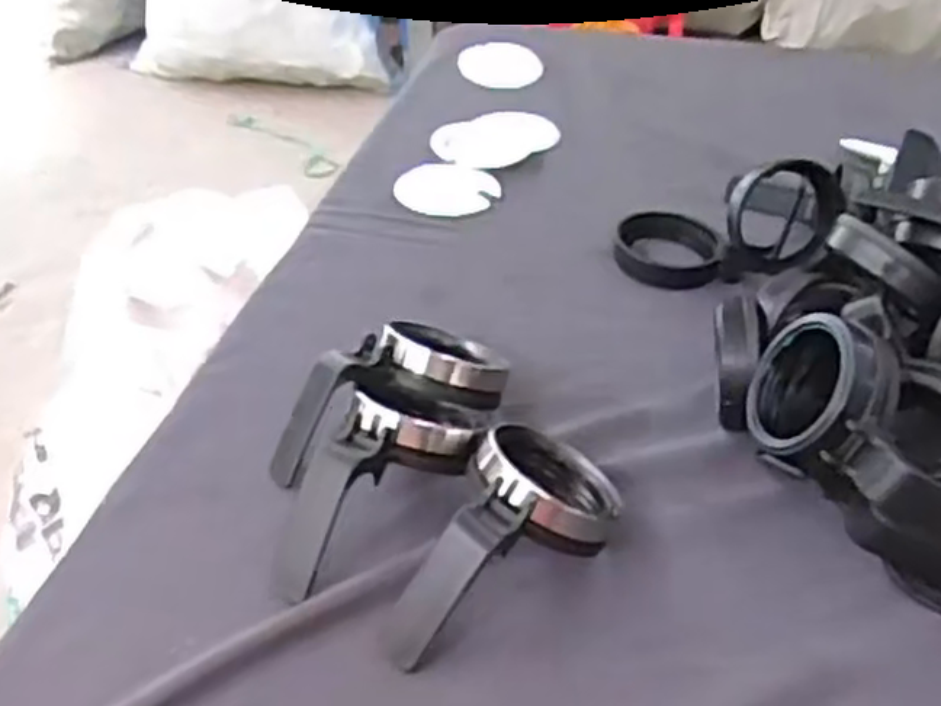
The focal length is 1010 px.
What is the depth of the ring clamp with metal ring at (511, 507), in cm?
44.6
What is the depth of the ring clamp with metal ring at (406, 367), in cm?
53.1
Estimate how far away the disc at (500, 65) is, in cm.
96.6
